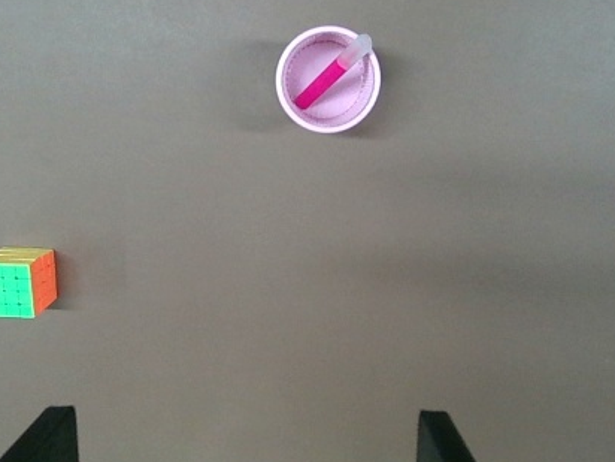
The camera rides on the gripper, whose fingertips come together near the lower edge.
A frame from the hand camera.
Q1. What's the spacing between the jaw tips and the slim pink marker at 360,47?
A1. 0.390 metres

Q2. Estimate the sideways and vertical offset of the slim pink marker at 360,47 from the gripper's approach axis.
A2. 0.074 metres to the right; 0.183 metres up

